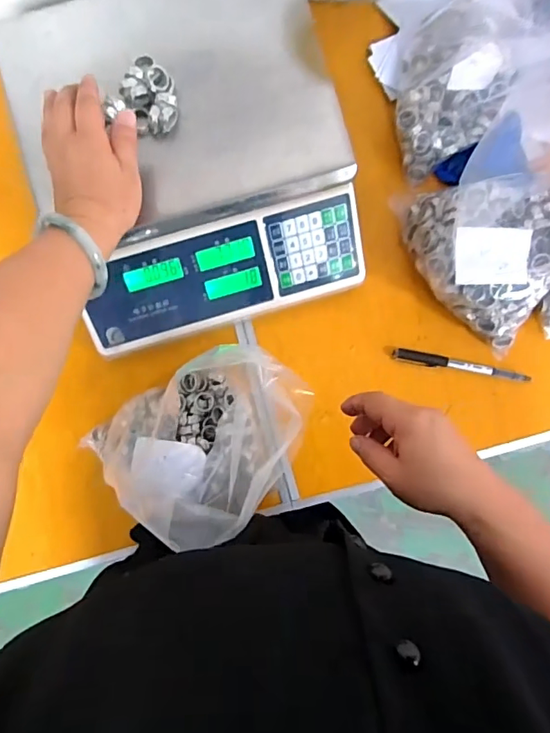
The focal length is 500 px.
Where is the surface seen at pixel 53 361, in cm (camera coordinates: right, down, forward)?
(-13.5, -0.3, 29.9)

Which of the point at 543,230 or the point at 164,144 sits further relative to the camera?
the point at 543,230

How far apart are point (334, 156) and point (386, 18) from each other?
0.229 m

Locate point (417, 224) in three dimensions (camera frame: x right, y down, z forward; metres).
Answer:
(0.149, -0.150, 0.542)

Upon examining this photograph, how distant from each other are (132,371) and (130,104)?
10.67 inches

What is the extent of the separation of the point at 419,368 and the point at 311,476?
0.556ft

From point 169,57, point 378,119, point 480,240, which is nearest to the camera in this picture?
point 169,57

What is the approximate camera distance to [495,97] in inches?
20.77

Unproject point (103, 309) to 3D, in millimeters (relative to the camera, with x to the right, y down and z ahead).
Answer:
(-172, -58, 495)

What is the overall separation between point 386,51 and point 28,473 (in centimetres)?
60.0

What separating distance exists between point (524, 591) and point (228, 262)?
36.2 cm

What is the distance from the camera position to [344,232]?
0.504 m

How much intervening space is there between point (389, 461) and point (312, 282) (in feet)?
0.725

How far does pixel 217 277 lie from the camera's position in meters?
0.502

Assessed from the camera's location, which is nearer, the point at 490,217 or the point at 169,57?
the point at 169,57

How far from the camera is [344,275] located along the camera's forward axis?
0.524 meters

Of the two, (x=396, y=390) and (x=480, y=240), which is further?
(x=396, y=390)

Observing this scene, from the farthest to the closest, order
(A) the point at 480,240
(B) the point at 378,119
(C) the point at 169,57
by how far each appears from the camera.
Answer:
(B) the point at 378,119 → (A) the point at 480,240 → (C) the point at 169,57

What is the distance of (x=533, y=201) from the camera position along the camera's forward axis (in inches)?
20.55

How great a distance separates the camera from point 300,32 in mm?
459

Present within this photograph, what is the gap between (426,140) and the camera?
1.758 ft

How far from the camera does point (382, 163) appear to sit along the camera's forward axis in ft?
1.852

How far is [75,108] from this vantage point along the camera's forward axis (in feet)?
1.268
